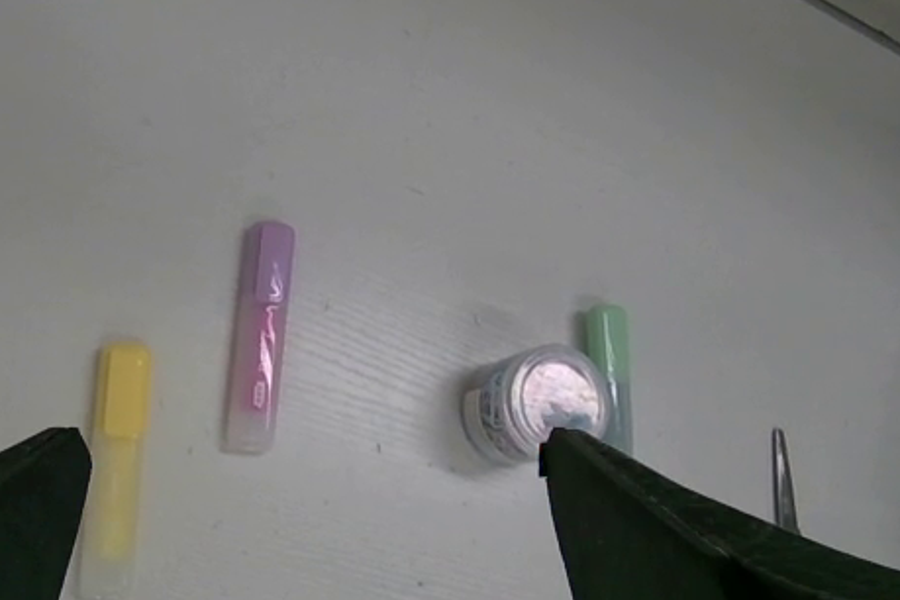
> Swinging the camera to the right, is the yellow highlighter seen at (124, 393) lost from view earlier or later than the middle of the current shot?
earlier
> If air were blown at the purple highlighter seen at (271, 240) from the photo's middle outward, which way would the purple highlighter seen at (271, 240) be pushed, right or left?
left
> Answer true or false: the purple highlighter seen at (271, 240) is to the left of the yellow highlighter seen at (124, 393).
false
